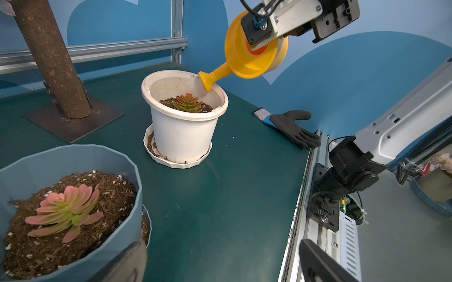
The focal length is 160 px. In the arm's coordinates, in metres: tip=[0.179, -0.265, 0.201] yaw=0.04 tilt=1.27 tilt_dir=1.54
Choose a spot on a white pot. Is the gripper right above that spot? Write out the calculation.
White pot: at (183, 132)
Where the gripper would land: below the picture
Offset right in the picture ≈ -0.054 m
Offset up in the picture ≈ 0.200 m
Picture right, in the arm's axes = (cos(yaw), sin(yaw)) = (cos(0.04), sin(0.04)) = (0.999, 0.040)
Picture up, in the arm's axes = (-sin(yaw), cos(yaw)) = (-0.040, 0.999)
Move = offset right · picture right + offset up · picture up = -0.054 · (0.999, 0.040) + 0.200 · (-0.040, 0.999) = (-0.062, 0.198) m
Target = tip + move = (0.179, -0.265) + (-0.062, 0.198) = (0.117, -0.067) m
Length of the move = √((-0.062)² + 0.198²) = 0.207 m
Lined up (within 0.02 m)? 0.207 ≥ 0.02, so no
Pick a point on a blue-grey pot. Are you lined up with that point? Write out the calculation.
Blue-grey pot: at (117, 195)
Where the gripper would land: below the picture
Offset right in the picture ≈ -0.116 m
Offset up in the picture ≈ 0.078 m
Picture right, in the arm's axes = (cos(yaw), sin(yaw)) = (cos(0.04), sin(0.04)) = (0.999, 0.040)
Picture up, in the arm's axes = (-sin(yaw), cos(yaw)) = (-0.040, 0.999)
Move = offset right · picture right + offset up · picture up = -0.116 · (0.999, 0.040) + 0.078 · (-0.040, 0.999) = (-0.119, 0.073) m
Target = tip + move = (0.179, -0.265) + (-0.119, 0.073) = (0.060, -0.192) m
Length of the move = √((-0.119)² + 0.073²) = 0.140 m
Lined up (within 0.02 m)? 0.140 ≥ 0.02, so no
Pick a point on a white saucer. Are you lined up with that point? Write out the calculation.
White saucer: at (178, 163)
Where the gripper would land: below the picture
Offset right in the picture ≈ -0.058 m
Offset up in the picture ≈ 0.196 m
Picture right, in the arm's axes = (cos(yaw), sin(yaw)) = (cos(0.04), sin(0.04)) = (0.999, 0.040)
Picture up, in the arm's axes = (-sin(yaw), cos(yaw)) = (-0.040, 0.999)
Move = offset right · picture right + offset up · picture up = -0.058 · (0.999, 0.040) + 0.196 · (-0.040, 0.999) = (-0.066, 0.193) m
Target = tip + move = (0.179, -0.265) + (-0.066, 0.193) = (0.113, -0.072) m
Length of the move = √((-0.066)² + 0.193²) = 0.204 m
Lined up (within 0.02 m)? 0.204 ≥ 0.02, so no
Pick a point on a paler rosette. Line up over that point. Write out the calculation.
Paler rosette: at (63, 209)
Where the gripper would land: below the picture
Offset right in the picture ≈ -0.151 m
Offset up in the picture ≈ 0.047 m
Picture right, in the arm's axes = (cos(yaw), sin(yaw)) = (cos(0.04), sin(0.04)) = (0.999, 0.040)
Picture up, in the arm's axes = (-sin(yaw), cos(yaw)) = (-0.040, 0.999)
Move = offset right · picture right + offset up · picture up = -0.151 · (0.999, 0.040) + 0.047 · (-0.040, 0.999) = (-0.153, 0.041) m
Target = tip + move = (0.179, -0.265) + (-0.153, 0.041) = (0.026, -0.224) m
Length of the move = √((-0.153)² + 0.041²) = 0.158 m
Lined up to begin with (within 0.02 m)? 0.158 ≥ 0.02, so no
